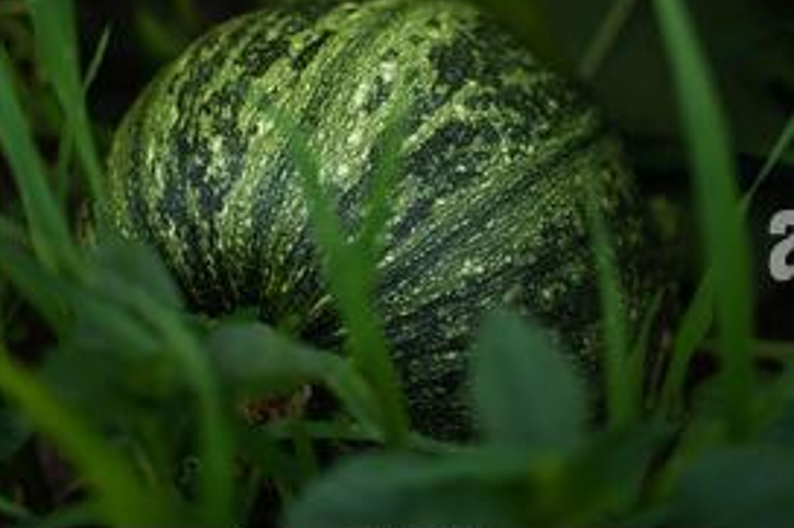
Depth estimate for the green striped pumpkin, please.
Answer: approximately 1.52 m
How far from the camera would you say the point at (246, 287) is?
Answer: approximately 1.51 m
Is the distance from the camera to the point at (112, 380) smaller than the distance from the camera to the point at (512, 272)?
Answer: yes
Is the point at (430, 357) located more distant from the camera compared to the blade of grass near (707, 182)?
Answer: yes
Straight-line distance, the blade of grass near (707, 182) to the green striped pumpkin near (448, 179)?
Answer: approximately 0.28 m
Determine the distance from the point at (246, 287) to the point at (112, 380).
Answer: approximately 0.25 m
